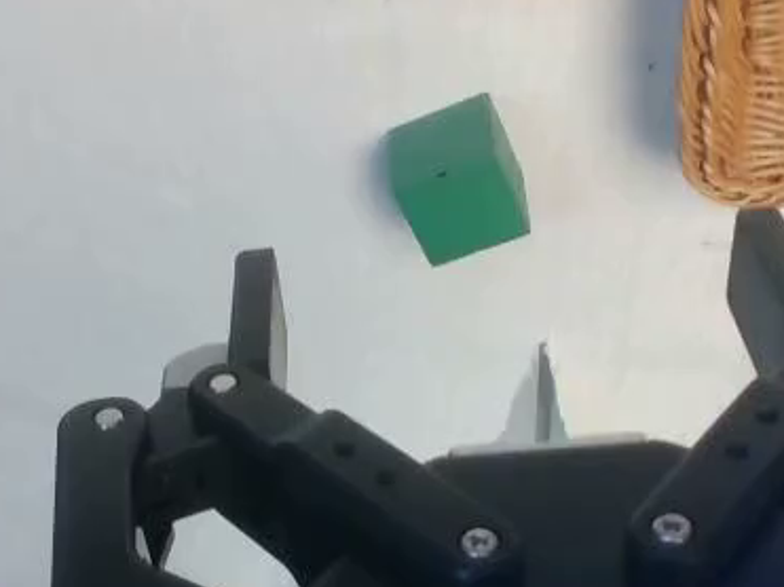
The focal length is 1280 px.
Question: How wide do my fingers need to spread to hold the green cube? Use a full sentence.
Answer: Width-wise, the green cube comes in at 61 mm.

Question: Tell me the distance between the camera and the green cube. Use a full sentence.
Answer: The green cube is at a depth of 568 mm.

